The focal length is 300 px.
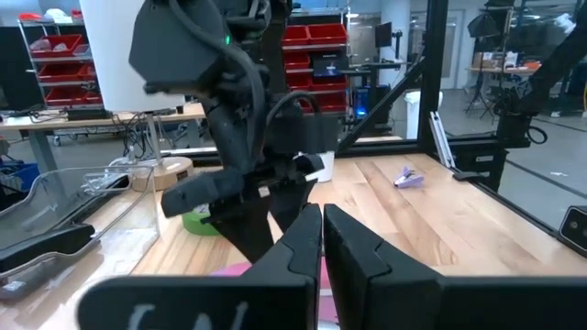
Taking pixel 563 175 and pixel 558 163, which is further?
pixel 558 163

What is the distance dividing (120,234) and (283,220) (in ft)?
1.044

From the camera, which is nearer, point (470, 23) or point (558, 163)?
point (558, 163)

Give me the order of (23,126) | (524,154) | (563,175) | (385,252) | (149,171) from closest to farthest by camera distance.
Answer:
(385,252) → (149,171) → (23,126) → (563,175) → (524,154)

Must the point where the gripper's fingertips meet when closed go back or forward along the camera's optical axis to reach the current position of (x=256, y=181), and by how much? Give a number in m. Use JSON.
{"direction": "forward", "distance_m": 0.126}

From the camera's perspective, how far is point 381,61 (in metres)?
4.069

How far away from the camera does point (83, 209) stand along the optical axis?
0.532 m

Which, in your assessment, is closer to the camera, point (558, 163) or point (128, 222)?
point (128, 222)

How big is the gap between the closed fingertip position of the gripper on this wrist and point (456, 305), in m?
0.074

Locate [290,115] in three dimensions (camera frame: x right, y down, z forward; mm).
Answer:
(-5, -42, 241)

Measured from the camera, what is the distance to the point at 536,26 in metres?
4.118

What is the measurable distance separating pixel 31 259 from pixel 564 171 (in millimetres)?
3544

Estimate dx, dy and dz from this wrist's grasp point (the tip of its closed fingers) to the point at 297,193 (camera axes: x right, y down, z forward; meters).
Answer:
(-0.008, 0.007, 0.188)

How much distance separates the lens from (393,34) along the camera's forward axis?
12.154ft

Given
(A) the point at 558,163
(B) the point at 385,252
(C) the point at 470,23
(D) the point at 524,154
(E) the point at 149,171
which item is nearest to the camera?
(B) the point at 385,252

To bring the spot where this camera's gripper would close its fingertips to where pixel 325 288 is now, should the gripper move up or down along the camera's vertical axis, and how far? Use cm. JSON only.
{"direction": "down", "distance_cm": 11.6}

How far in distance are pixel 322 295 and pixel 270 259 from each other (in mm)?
285

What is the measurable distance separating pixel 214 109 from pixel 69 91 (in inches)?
212.16

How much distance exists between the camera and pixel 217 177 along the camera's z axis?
7.57 inches

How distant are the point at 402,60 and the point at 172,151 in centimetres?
385.5

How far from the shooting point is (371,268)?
0.062 meters

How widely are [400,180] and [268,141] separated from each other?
1.355 feet

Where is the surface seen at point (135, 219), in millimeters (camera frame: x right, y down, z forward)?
(-280, 90, 514)

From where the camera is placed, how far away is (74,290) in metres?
0.354

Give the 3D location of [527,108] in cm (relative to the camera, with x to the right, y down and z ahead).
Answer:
(59.3, -15.2, 75.1)

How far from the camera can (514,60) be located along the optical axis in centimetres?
435.1

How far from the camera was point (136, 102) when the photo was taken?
1.847 ft
